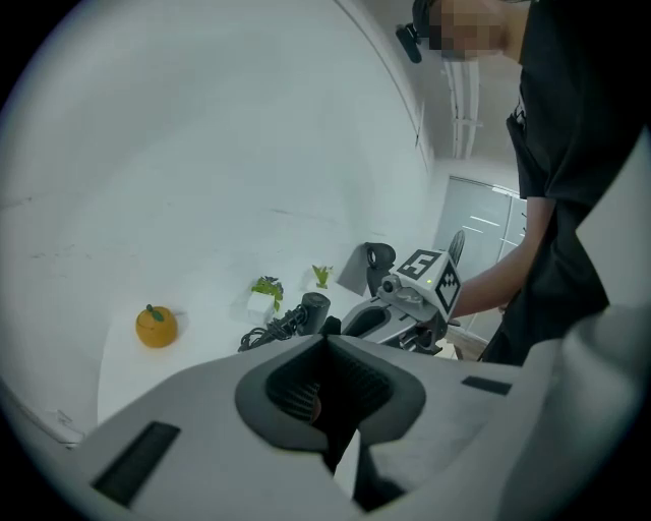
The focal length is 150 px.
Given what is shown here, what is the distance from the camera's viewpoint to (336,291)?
731mm

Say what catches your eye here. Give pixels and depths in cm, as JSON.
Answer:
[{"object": "dryer", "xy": [310, 304], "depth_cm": 36.4}]

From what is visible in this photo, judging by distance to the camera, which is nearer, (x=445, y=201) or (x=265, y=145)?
(x=265, y=145)

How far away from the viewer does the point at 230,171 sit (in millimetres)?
316

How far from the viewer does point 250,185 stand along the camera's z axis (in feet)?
1.210

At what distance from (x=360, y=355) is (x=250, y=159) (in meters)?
0.466

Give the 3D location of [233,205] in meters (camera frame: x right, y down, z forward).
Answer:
(-0.235, -0.145, 0.355)

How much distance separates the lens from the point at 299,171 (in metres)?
0.460

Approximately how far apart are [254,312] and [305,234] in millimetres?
333

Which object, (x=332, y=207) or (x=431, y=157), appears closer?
(x=332, y=207)

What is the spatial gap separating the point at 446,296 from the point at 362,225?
760 millimetres

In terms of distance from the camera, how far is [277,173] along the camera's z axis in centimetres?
41.0

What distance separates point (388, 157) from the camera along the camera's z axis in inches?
33.38

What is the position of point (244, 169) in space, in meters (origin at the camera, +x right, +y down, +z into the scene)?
(-0.205, -0.238, 0.339)

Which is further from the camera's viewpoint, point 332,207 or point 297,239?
point 332,207

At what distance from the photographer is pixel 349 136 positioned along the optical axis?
1.823 ft

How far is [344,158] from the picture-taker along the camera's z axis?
58.1cm
